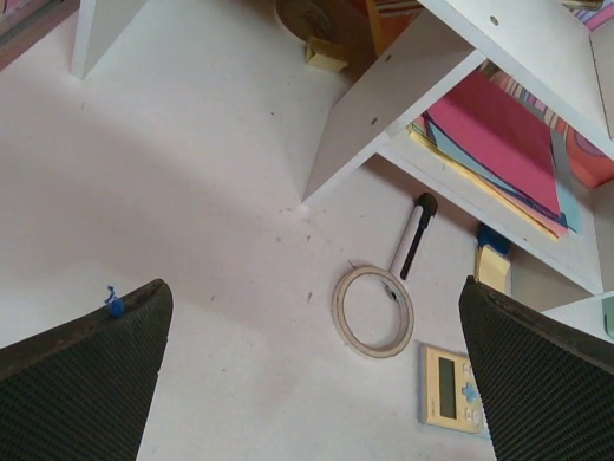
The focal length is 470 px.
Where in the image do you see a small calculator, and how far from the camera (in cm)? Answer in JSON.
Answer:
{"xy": [452, 387], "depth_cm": 47.3}

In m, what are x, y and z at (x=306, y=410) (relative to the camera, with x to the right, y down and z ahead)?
(0.000, 0.156, 0.399)

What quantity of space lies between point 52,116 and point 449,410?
0.456m

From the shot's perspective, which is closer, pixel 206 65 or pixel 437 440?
pixel 437 440

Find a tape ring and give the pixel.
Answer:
[374,310]

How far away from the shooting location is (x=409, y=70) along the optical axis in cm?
39.5

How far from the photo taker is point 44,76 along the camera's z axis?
0.404m

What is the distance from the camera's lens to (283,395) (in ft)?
1.296

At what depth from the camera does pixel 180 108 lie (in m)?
0.460

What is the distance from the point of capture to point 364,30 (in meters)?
0.682

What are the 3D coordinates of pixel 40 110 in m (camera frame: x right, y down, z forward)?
(-0.221, -0.100, 0.390)

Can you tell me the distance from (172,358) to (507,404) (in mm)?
301

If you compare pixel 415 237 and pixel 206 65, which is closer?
pixel 206 65

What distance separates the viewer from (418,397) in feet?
1.520

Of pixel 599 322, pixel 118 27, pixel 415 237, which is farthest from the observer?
pixel 599 322

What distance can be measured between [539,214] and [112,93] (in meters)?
0.435

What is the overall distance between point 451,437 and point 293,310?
0.213 metres

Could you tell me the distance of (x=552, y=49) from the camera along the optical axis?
350 millimetres

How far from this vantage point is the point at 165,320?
146 mm
